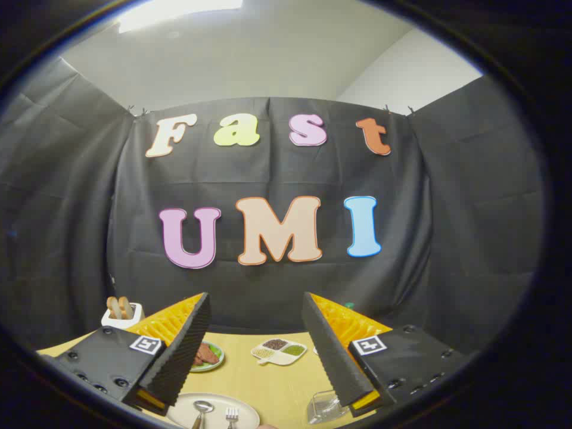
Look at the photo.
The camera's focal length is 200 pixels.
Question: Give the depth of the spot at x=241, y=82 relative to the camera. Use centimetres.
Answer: 174.9 centimetres.

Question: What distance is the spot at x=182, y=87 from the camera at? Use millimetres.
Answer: 1525 millimetres.

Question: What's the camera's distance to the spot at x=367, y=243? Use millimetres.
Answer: 838 millimetres.

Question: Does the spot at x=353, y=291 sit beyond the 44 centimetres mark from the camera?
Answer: Yes.

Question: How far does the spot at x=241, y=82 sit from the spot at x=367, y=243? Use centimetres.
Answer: 230.2 centimetres.

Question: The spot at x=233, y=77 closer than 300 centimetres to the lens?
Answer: Yes.

